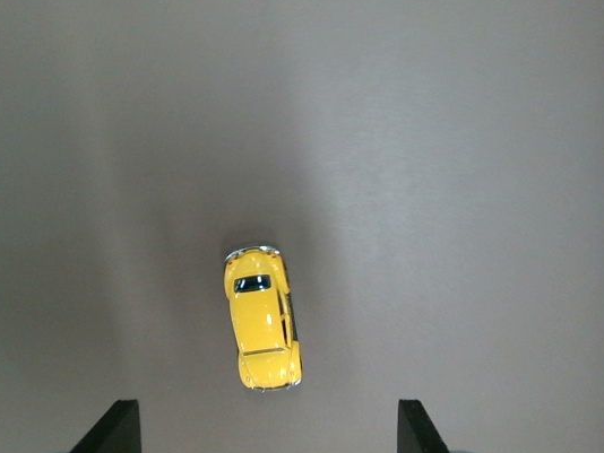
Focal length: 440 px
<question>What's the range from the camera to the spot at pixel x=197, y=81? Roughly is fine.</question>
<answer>0.32 m.</answer>
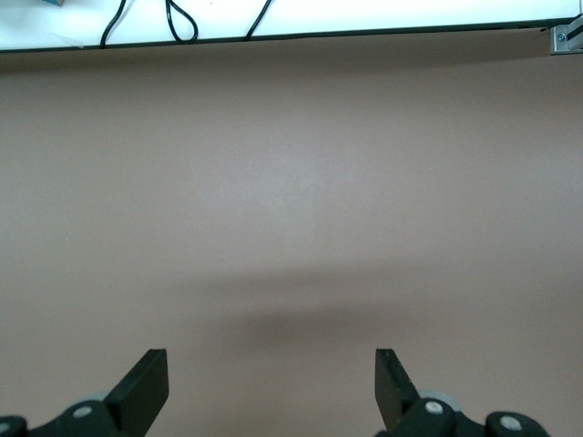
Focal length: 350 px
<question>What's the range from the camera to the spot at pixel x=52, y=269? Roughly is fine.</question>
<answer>0.53 m.</answer>
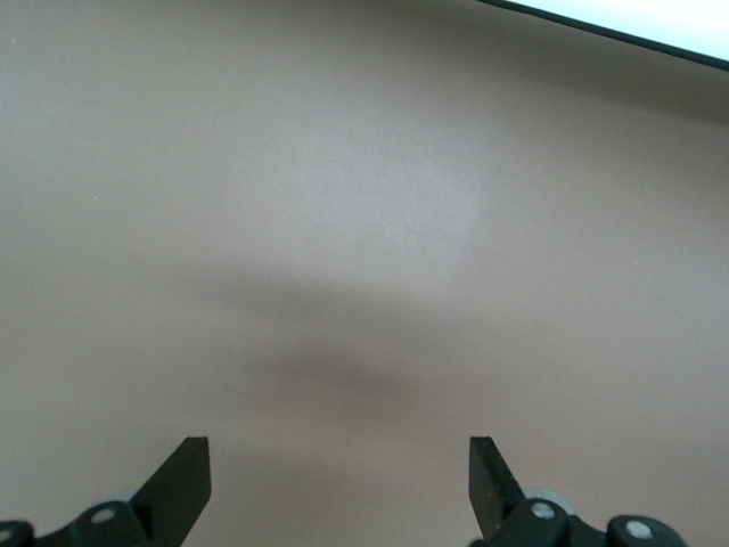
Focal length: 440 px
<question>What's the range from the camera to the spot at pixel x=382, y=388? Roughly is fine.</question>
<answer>0.46 m.</answer>
